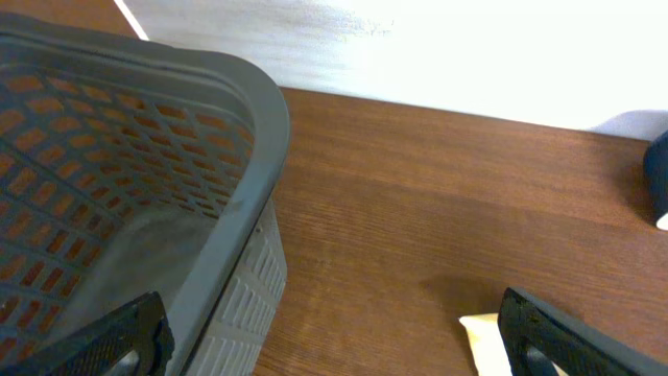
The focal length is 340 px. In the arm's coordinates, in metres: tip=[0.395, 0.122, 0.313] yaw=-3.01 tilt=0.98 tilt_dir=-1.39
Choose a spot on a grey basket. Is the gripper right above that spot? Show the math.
Grey basket: pixel (144, 124)
Where the gripper would land: (354, 366)
Offset right in the image ≈ -0.178 m
Offset up in the image ≈ 0.179 m
Image right, in the arm's axes = (cos(yaw), sin(yaw)) = (cos(-3.01), sin(-3.01)) = (-0.991, -0.131)
Image up, in the arm's axes = (-sin(yaw), cos(yaw)) = (0.131, -0.991)
Move = offset right * image right + offset up * image up = -0.178 * (-0.991, -0.131) + 0.179 * (0.131, -0.991) = (0.200, -0.154) m
New position = tip + move = (0.395, 0.122) + (0.200, -0.154) = (0.595, -0.032) m
Length of the move = sqrt(0.200^2 + (-0.154)^2) = 0.252 m
Lined up (within 0.02 m)? 0.252 >= 0.02, so no
